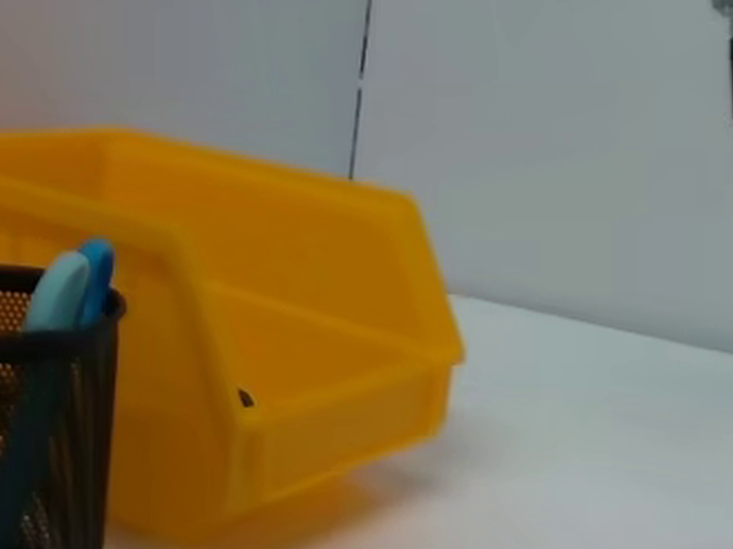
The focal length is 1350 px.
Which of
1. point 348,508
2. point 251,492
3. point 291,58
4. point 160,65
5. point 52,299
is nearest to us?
point 52,299

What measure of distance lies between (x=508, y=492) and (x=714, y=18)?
15.01 inches

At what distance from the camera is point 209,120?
2.564 ft

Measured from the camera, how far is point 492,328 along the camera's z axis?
848 millimetres

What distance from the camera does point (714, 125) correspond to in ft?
2.747

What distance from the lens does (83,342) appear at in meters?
0.393

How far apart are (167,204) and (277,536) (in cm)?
18.9

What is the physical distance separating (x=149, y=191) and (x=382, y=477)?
7.00 inches

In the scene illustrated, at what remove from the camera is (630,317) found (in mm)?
882

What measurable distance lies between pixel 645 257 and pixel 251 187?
0.351 metres

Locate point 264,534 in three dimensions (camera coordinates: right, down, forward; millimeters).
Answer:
(-38, 98, 524)

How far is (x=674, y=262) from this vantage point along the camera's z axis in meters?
0.863

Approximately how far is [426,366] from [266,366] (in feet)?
0.317

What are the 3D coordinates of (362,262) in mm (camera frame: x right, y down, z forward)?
(-2, -5, 578)

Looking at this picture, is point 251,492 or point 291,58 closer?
point 251,492

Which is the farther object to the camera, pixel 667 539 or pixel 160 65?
pixel 160 65

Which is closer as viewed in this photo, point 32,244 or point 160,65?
point 32,244

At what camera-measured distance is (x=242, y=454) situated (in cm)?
46.5

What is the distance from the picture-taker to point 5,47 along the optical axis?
626 millimetres

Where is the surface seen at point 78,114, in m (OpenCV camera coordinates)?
(-0.143, -0.081, 0.681)

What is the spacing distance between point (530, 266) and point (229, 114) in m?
0.237

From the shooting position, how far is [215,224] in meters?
0.626

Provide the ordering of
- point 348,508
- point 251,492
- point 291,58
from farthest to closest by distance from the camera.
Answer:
point 291,58 → point 348,508 → point 251,492
